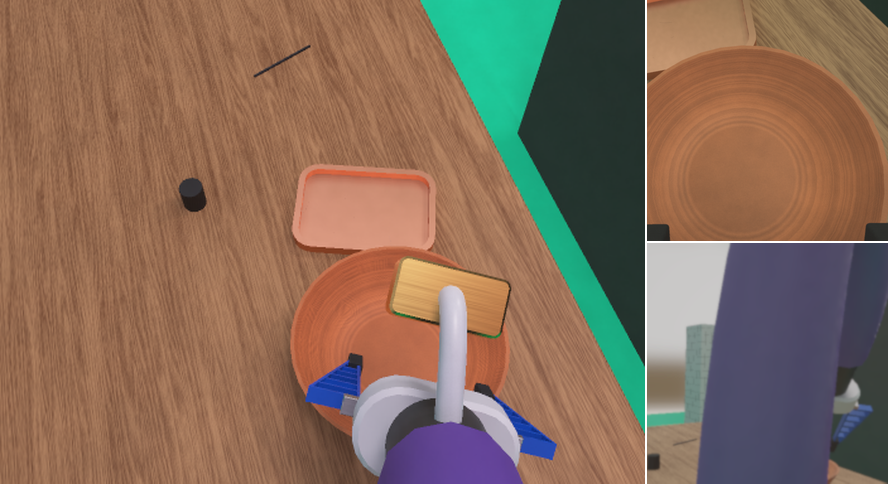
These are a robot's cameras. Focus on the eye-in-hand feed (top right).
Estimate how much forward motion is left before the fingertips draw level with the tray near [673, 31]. About 18.2 cm, forward only.
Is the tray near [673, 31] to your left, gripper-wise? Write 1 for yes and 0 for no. 1
